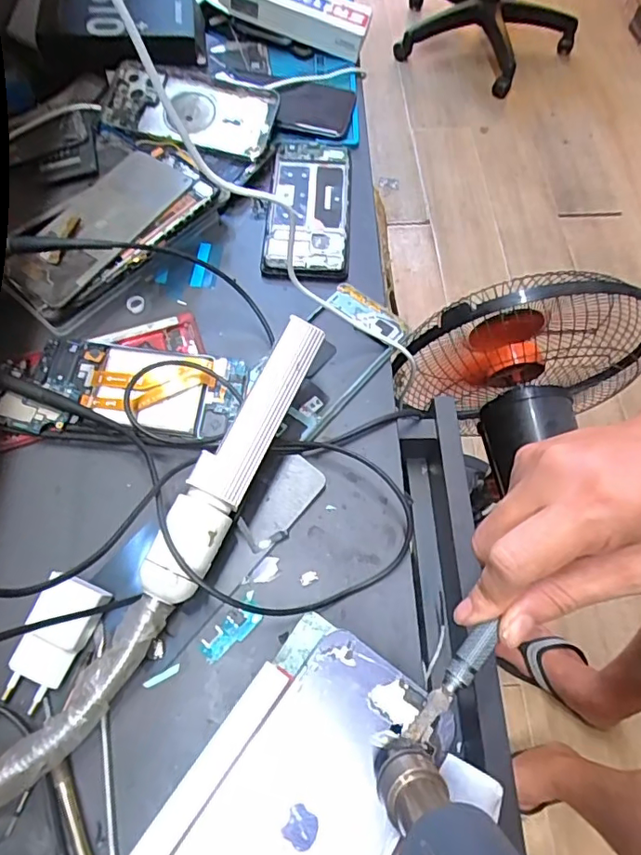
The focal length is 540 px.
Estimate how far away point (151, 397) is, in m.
0.384
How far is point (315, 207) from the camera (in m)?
0.485
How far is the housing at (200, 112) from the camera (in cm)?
52.2
